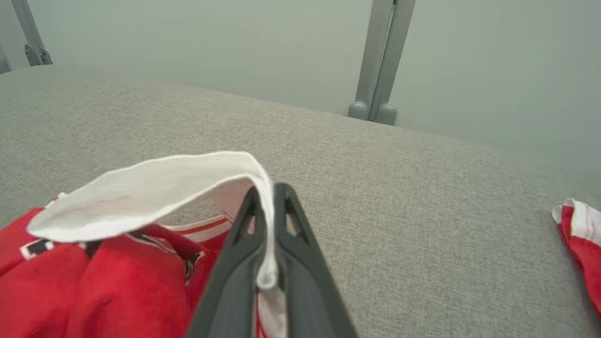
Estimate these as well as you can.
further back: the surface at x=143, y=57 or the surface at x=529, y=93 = The surface at x=143, y=57
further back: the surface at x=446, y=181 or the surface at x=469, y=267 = The surface at x=446, y=181
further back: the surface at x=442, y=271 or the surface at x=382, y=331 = The surface at x=442, y=271
